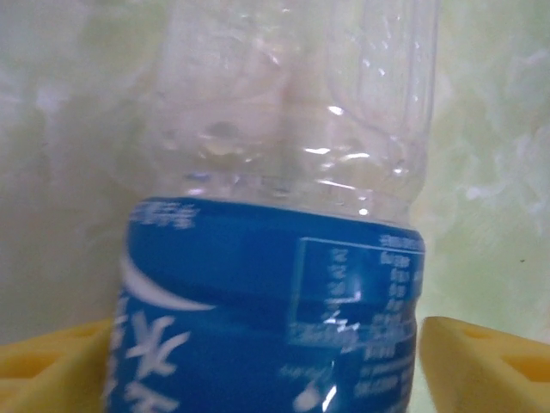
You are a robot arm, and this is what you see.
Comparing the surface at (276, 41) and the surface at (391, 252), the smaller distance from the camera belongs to the surface at (391, 252).
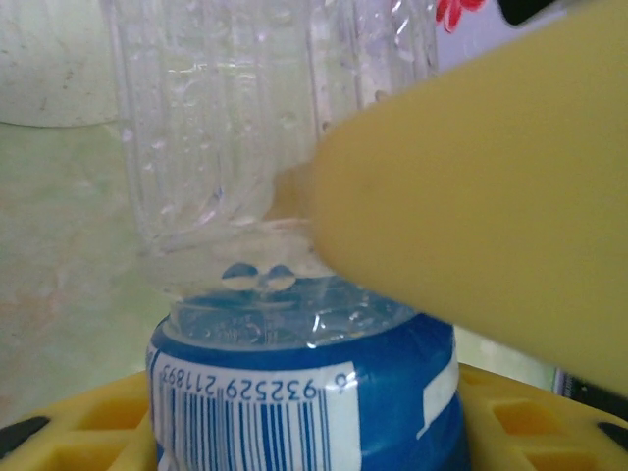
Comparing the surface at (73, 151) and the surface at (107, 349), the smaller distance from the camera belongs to the surface at (107, 349).
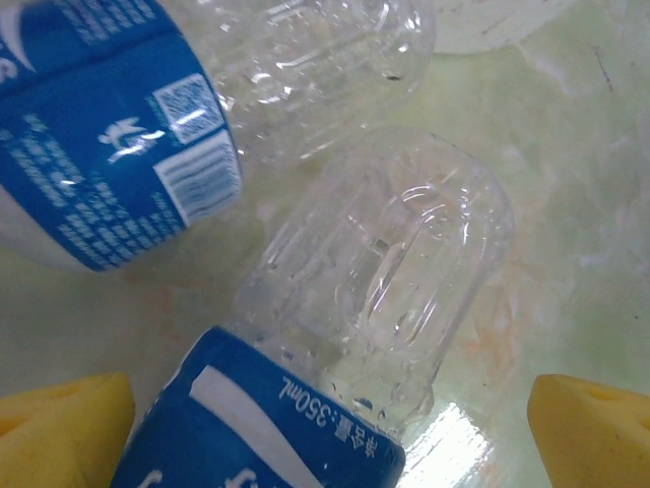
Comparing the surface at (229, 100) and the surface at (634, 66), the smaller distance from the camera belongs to the surface at (229, 100).
